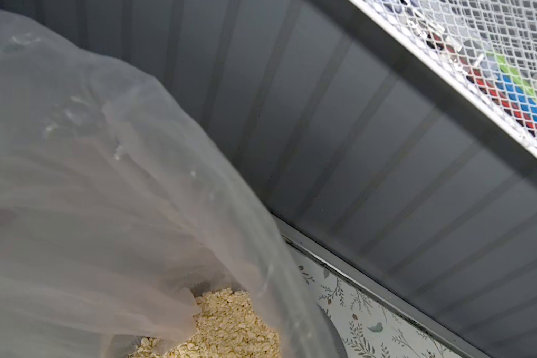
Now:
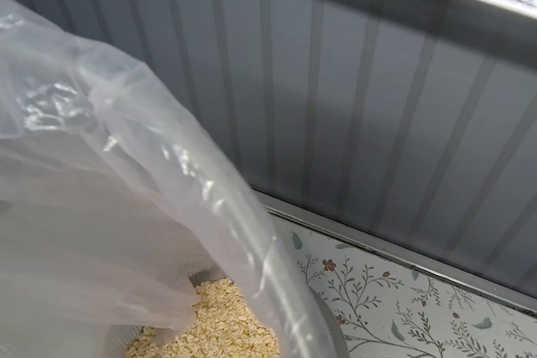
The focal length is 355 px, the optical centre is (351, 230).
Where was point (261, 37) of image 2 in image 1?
[227, 5]
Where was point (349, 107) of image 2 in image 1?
[301, 105]
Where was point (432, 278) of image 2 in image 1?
[340, 279]
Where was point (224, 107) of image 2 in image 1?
[162, 56]
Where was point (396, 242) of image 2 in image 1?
[312, 238]
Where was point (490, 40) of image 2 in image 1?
[442, 97]
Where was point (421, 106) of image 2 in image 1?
[369, 128]
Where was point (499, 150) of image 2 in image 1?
[424, 186]
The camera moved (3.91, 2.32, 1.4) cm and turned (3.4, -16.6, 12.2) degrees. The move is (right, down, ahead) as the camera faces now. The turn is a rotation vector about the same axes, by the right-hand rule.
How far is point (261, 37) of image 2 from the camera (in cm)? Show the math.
Match in image 1: (227, 5)
Lens distortion: small, but non-square pixels can throw off triangulation
Estimated depth ≈ 36.9 cm
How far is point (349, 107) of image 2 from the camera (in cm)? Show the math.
Match in image 1: (301, 105)
Lens distortion: small, but non-square pixels can throw off triangulation
Estimated depth ≈ 39.2 cm
